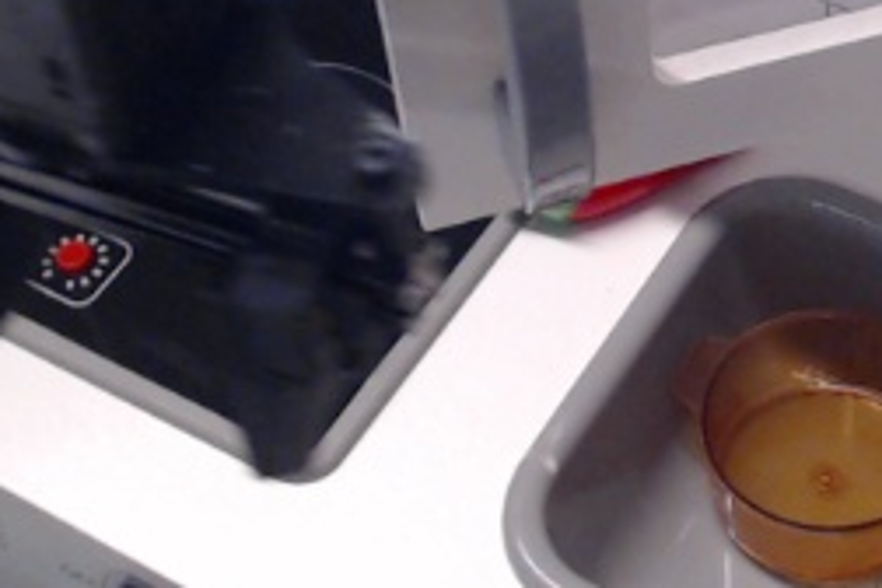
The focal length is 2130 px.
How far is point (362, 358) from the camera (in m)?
0.326
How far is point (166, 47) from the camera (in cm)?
27.9
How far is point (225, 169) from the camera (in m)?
0.273
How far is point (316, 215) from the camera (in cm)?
28.2
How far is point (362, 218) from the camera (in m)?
0.279
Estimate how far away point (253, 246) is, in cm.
28.7
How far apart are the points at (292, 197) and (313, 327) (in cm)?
2.0
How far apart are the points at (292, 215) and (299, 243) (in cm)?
0.4
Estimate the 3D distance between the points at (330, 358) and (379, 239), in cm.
2.0
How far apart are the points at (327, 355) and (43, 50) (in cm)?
5.7
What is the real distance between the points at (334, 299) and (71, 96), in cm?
4.4
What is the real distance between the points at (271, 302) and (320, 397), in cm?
2.2
